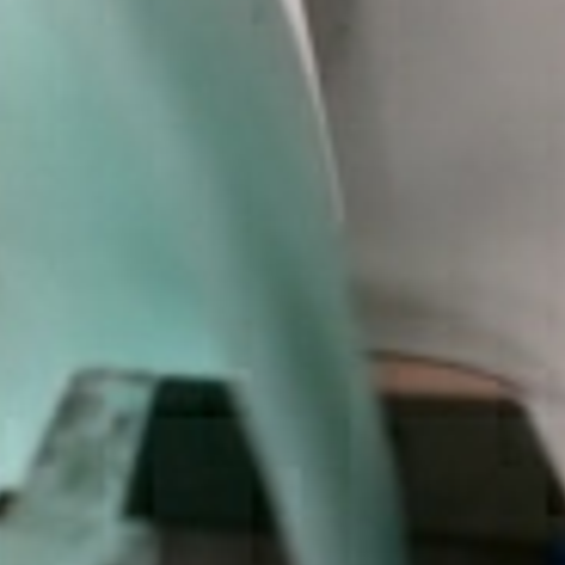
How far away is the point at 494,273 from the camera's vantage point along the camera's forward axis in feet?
0.582

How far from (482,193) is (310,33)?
0.042 metres

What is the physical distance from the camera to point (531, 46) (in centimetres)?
16.0

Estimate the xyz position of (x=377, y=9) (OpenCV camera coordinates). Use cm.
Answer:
(1.6, -4.6, 15.8)

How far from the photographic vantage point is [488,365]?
185mm

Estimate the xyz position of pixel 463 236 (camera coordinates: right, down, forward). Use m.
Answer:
(0.034, -0.009, 0.175)

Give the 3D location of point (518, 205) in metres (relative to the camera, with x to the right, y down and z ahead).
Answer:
(0.044, -0.014, 0.172)

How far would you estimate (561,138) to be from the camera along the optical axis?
0.166 m

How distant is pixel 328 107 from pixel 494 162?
0.032m

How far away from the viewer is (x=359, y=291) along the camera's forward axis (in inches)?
7.10

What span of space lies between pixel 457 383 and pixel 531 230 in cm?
3.2

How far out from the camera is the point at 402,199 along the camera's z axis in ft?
0.563

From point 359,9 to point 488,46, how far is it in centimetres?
2.3

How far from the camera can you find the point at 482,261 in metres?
0.176

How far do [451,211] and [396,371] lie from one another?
0.105 feet

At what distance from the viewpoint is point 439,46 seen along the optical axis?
0.160 metres

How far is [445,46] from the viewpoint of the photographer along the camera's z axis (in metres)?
0.160
